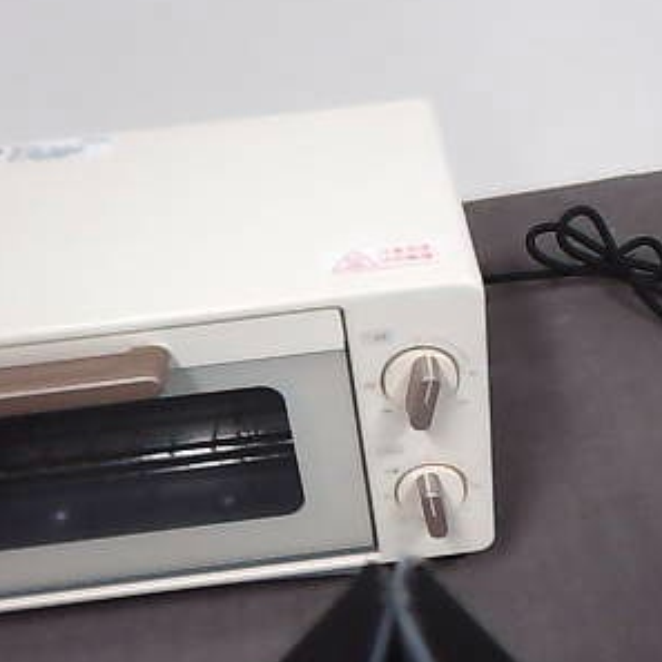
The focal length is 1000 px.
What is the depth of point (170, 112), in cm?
82.9
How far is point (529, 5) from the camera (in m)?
0.814
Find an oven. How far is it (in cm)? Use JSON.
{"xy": [119, 353], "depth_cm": 44.5}
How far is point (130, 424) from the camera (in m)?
0.478
